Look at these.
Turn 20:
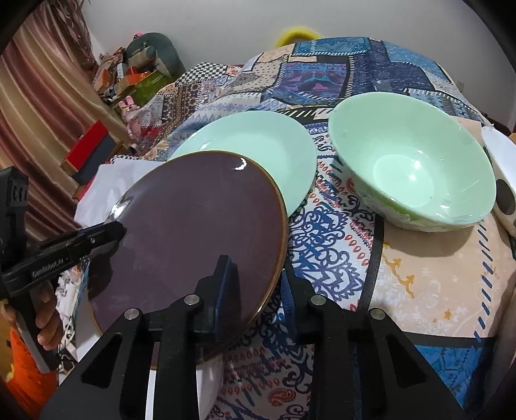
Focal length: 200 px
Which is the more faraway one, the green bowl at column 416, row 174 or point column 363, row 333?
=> The green bowl at column 416, row 174
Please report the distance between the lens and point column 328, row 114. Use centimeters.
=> 19.9cm
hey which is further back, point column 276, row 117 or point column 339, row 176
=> Point column 276, row 117
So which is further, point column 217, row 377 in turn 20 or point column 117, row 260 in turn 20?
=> Point column 117, row 260 in turn 20
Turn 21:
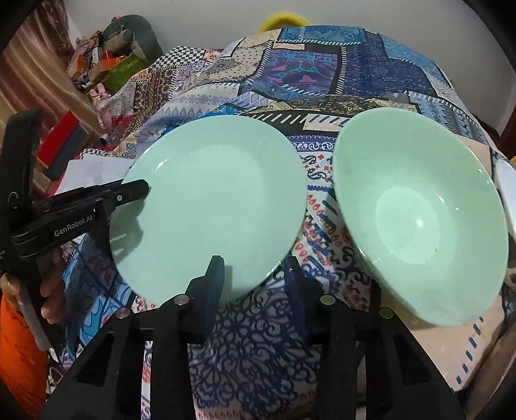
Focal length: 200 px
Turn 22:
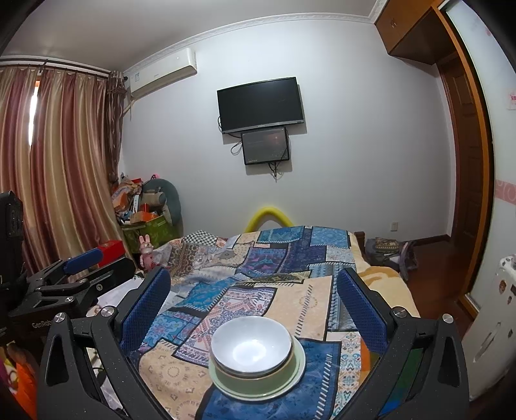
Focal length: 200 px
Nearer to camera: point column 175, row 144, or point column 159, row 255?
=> Point column 159, row 255
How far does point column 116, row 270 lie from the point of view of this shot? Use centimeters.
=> 12.2cm
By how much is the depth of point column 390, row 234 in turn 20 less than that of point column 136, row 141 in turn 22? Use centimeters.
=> 183.4cm
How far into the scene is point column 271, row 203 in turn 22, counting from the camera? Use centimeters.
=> 181.2cm
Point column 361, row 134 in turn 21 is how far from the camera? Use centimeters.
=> 10.1cm
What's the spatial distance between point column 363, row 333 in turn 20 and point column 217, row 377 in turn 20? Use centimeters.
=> 9.7cm
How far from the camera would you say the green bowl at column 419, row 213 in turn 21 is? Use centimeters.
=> 11.0cm
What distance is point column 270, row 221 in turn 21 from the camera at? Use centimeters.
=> 13.6cm
